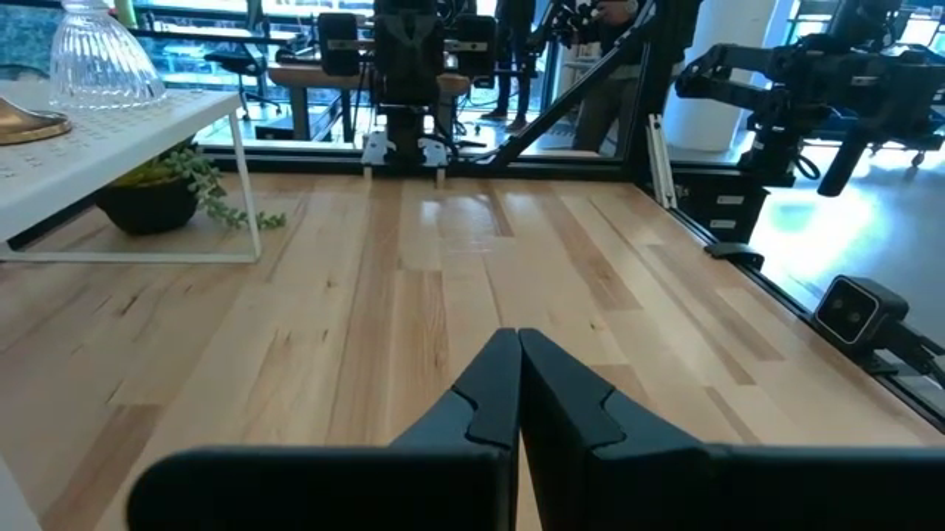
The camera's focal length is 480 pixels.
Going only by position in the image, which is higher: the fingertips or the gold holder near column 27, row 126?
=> The gold holder near column 27, row 126
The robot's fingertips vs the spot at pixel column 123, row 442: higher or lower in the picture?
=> Higher
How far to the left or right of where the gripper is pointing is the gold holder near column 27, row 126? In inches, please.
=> 10 in left
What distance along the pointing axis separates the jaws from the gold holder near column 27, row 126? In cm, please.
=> About 16 cm
